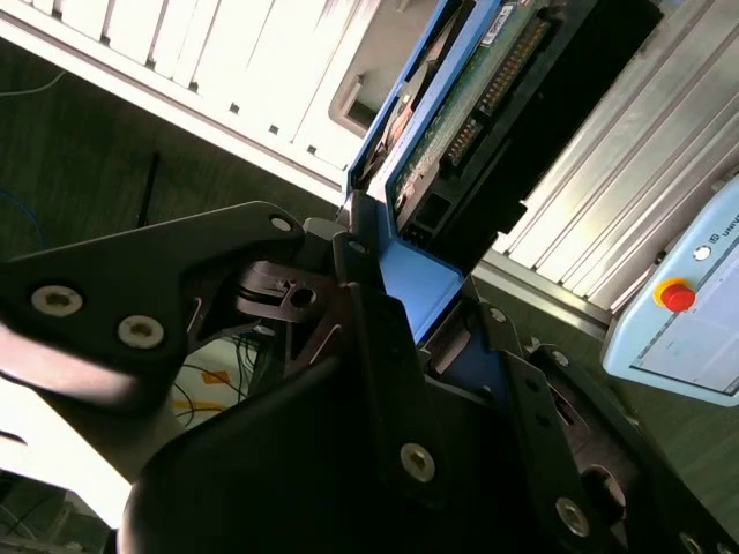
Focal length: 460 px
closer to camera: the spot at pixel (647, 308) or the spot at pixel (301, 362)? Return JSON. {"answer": "spot at pixel (301, 362)"}
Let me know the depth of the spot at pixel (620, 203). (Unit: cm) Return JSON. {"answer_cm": 47.4}
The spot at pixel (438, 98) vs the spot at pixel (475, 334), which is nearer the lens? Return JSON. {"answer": "spot at pixel (475, 334)"}
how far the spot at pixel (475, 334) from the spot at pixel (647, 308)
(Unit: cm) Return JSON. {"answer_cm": 46.7}
